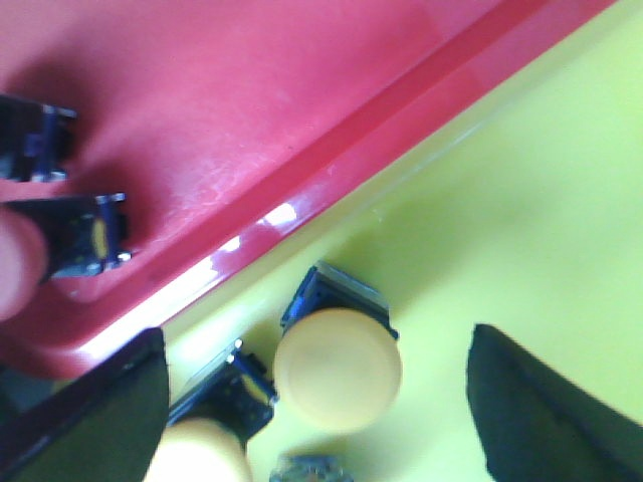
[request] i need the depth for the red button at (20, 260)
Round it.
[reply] 14 centimetres.
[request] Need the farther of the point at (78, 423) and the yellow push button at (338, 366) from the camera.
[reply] The yellow push button at (338, 366).
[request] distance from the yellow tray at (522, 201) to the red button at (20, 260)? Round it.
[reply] 19 centimetres.
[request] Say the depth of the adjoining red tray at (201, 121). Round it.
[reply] 21 centimetres.
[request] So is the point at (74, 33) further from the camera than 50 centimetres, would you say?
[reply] No.
